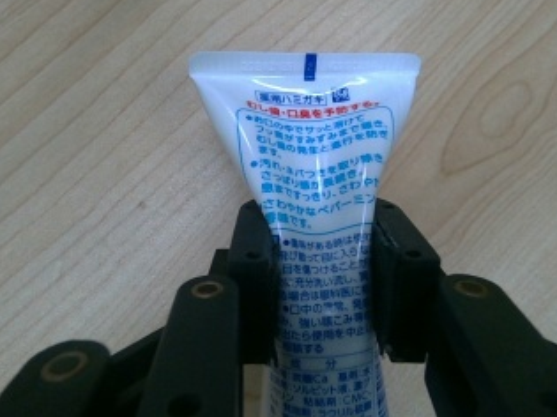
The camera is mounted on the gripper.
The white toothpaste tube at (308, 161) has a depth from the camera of 3.5in.
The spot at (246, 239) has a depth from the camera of 3.2in.
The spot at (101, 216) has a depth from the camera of 4.9in.
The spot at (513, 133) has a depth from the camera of 5.2in.
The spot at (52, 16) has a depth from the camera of 5.0in.
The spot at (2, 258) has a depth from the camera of 4.8in.
